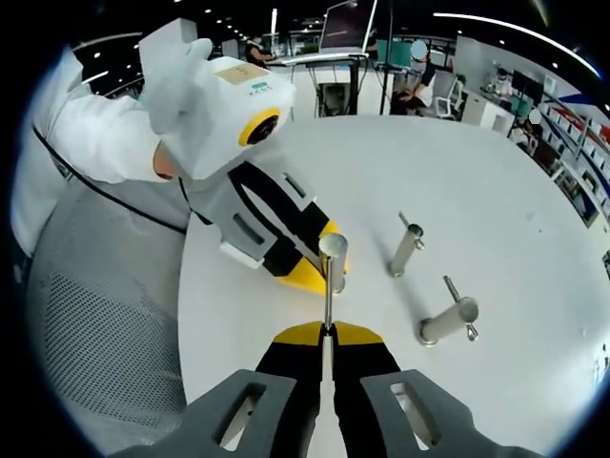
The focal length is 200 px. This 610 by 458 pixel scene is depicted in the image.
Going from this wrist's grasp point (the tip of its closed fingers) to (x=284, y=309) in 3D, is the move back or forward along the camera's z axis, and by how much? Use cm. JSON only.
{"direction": "forward", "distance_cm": 4.6}

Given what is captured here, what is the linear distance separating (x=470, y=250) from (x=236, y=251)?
256mm

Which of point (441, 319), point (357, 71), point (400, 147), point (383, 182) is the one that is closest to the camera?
point (441, 319)

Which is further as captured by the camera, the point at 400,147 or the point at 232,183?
the point at 400,147

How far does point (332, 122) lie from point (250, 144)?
1.351 ft

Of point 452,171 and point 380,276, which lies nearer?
point 380,276

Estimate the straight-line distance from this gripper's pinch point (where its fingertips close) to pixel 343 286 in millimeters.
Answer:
61

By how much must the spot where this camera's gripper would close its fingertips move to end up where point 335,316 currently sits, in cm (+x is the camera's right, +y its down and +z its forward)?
(1.1, 0.9, 4.1)

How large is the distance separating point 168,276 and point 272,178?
7.21 inches

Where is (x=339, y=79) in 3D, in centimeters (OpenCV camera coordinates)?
(21.2, -147.5, 151.3)

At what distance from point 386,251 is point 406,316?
0.073 metres

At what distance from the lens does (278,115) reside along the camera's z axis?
0.304 feet

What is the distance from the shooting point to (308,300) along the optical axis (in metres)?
0.177

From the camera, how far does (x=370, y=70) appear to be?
147.2 cm

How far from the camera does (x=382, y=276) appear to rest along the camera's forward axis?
189 mm

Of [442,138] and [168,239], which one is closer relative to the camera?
[168,239]

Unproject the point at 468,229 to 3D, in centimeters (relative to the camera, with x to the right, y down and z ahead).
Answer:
(20.7, -0.7, 22.2)

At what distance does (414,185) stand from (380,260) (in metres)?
0.151

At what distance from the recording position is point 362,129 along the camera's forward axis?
410 millimetres

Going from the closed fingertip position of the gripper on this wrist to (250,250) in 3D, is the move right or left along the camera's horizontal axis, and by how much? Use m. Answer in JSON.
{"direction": "left", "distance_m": 0.048}

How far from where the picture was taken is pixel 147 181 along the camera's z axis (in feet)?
0.618

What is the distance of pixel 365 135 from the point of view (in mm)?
384

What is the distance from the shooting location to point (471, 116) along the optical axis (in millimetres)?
2053

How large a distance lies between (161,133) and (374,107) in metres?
2.144

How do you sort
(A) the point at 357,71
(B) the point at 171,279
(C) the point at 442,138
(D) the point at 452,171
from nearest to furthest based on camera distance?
(B) the point at 171,279
(D) the point at 452,171
(C) the point at 442,138
(A) the point at 357,71

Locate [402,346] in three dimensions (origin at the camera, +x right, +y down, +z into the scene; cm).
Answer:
(7.3, 9.6, 14.4)

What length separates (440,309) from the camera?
0.161 metres
